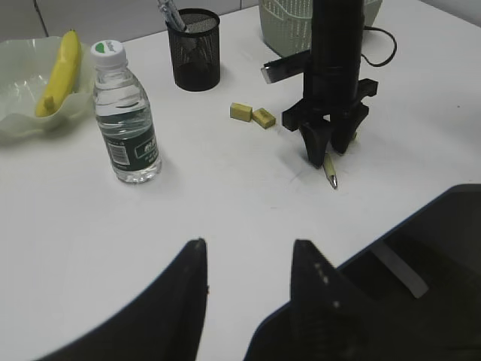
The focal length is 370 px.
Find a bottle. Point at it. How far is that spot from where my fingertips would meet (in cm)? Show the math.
Where the fingertips would meet: at (249, 275), depth ≈ 12.0 cm
Bottle: at (126, 123), depth ≈ 39.3 cm
Ahead = object depth - fingertip depth = 39.3 - 12.0 = 27.3 cm
Right of the fingertips ≈ -12.4 cm
Down from the fingertips ≈ -8.1 cm
Distance = √(ahead² + right² + down²) = √(27.3² + (-12.4)² + (-8.1)²) = 31.1 cm
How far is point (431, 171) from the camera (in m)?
0.486
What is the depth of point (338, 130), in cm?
47.4
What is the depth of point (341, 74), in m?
0.399
